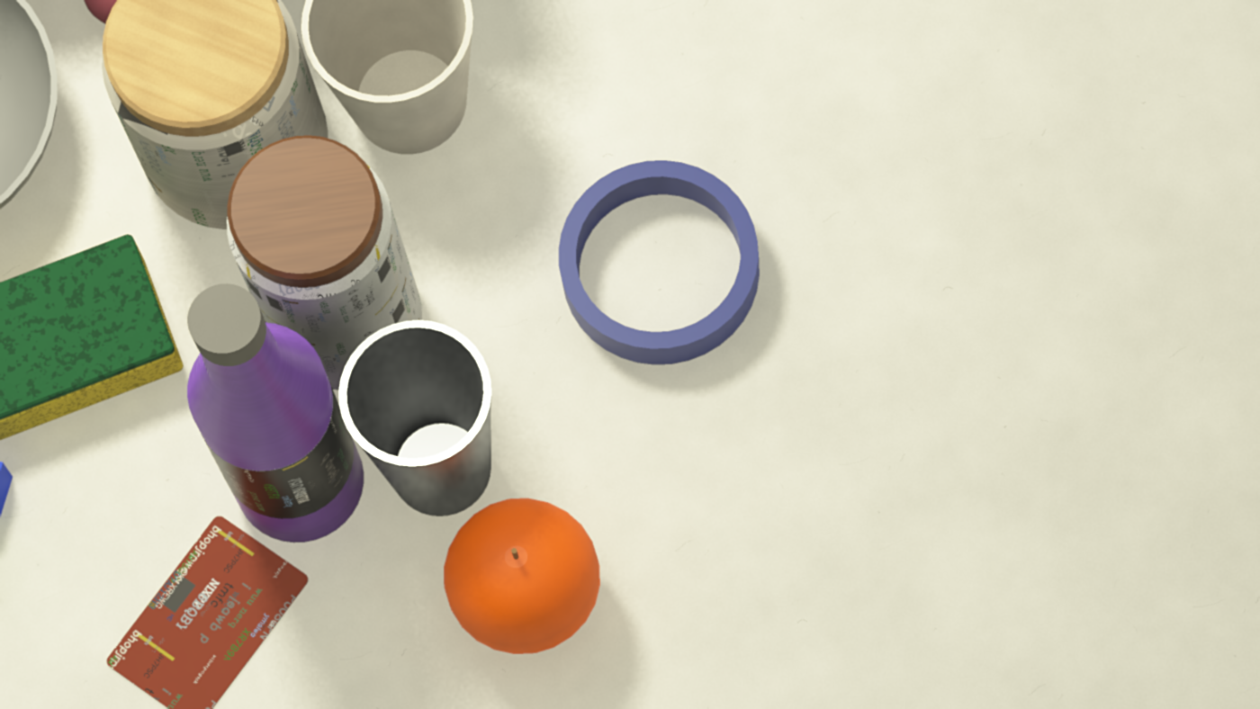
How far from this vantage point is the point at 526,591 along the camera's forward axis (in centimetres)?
177.6

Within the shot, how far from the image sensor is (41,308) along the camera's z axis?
1.86m

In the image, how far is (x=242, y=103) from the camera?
5.853 feet

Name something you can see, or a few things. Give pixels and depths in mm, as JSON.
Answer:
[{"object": "jar", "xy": [320, 246], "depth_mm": 1734}]

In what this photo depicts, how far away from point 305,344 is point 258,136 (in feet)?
0.41

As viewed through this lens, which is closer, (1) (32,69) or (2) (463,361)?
(2) (463,361)

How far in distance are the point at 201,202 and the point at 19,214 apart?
0.334 ft

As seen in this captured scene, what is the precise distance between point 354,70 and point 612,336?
18.3cm

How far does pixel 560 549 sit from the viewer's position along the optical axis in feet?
5.85

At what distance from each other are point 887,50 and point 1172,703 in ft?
1.11

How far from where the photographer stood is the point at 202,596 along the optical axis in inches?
72.73

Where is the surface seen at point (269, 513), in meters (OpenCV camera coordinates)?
(-0.161, 0.071, 1.810)

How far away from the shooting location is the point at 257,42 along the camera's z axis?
1793 millimetres

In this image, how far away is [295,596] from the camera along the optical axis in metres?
1.84

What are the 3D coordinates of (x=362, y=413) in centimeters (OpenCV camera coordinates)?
(-11.8, 2.6, 178.6)

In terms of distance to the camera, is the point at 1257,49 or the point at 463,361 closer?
the point at 463,361

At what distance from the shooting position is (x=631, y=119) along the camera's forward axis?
6.267ft
